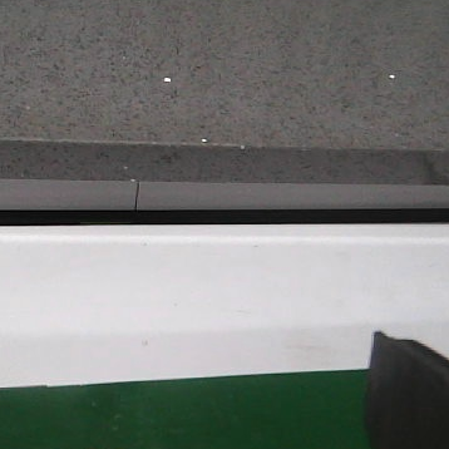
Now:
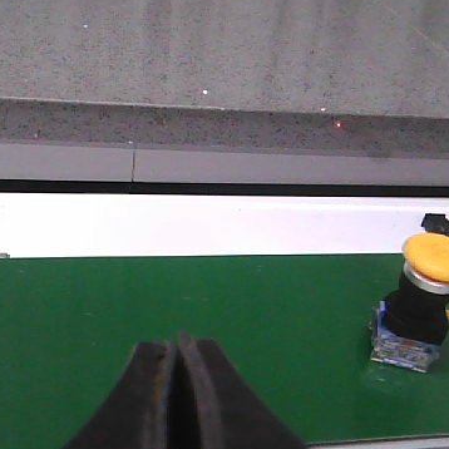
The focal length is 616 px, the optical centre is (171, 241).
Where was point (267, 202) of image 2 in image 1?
[289, 236]
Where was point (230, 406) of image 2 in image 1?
on the gripper
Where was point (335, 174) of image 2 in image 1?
[369, 205]
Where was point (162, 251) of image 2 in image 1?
[167, 312]
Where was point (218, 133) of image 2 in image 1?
[236, 170]
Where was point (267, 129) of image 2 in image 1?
[294, 166]
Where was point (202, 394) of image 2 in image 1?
on the gripper
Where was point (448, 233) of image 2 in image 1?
out of view
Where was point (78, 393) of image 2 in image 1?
out of view
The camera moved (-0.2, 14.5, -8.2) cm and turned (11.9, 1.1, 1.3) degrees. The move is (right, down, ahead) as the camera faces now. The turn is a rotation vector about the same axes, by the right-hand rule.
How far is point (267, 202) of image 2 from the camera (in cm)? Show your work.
Same point in image 1: (289, 236)
Lens distortion: small
Without the rotation = (289, 236) rotated by (-11.9, -1.1, -1.3) degrees = (280, 363)
Disparity in y = 363 - 202 = 161 px
Pixels from centre = 363 - 241 = 122 px
Depth = (focal length * move down - pixels from centre * move ahead) / disparity = (616 * 14.5 - 122 * (-8.2)) / 161 = (8932 - (-1000.4)) / 161 = 9932.4 / 161 = 61.7 cm
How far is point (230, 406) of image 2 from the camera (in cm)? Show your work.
Same point in image 1: it moves with the camera, so can't triangulate
Depth ~ 8.4 cm
